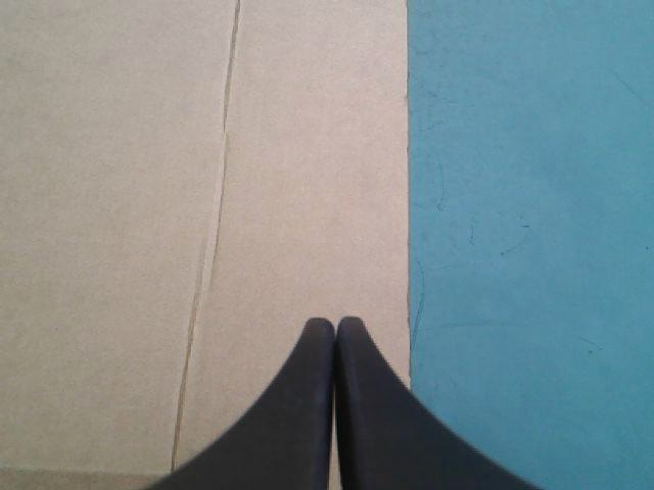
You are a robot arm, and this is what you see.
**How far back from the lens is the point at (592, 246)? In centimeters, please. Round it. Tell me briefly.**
25 centimetres.

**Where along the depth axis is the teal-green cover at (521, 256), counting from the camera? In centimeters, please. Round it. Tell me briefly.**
25 centimetres from the camera.

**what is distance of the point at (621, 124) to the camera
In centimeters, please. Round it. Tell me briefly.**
About 27 centimetres from the camera.

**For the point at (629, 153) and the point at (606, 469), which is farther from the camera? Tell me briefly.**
That's the point at (629, 153).

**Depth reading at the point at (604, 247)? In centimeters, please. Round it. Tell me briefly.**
Roughly 25 centimetres.

